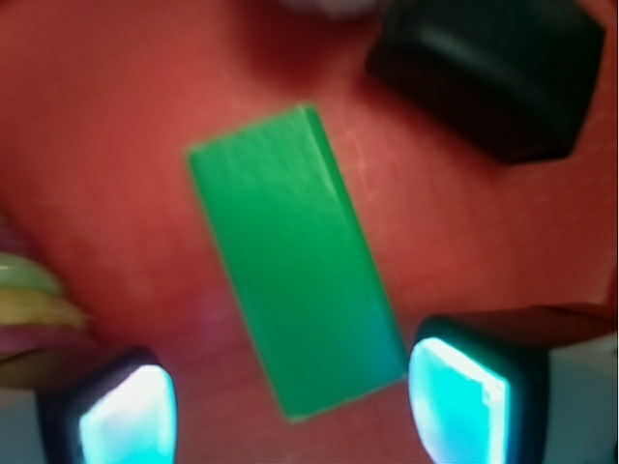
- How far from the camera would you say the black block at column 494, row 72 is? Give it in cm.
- Looks like 5.9cm.
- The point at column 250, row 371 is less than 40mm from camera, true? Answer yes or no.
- No.
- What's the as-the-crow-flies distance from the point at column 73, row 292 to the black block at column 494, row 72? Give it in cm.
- Just about 10.8cm.
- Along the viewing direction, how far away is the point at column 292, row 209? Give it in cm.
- About 6.1cm.
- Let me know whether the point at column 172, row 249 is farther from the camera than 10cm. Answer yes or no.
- No.
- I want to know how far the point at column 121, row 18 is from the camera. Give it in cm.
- 7.7cm.
